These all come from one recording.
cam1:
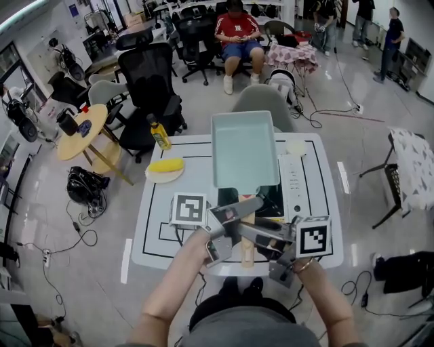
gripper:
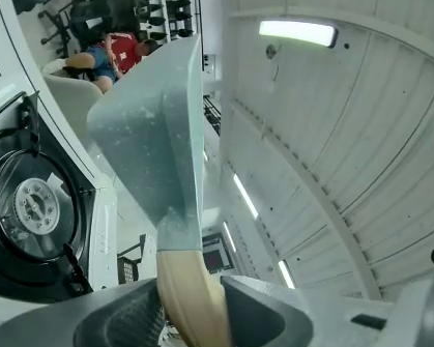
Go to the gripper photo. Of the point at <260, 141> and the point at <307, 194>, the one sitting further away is the point at <260, 141>.
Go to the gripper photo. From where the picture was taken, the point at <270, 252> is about 3.34 m away.
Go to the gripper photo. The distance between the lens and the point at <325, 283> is 2.07 m.
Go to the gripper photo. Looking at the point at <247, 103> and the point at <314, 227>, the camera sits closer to the point at <314, 227>.
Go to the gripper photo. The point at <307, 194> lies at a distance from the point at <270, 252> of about 1.97 m.
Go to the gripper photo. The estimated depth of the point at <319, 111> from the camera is 1.82 m.
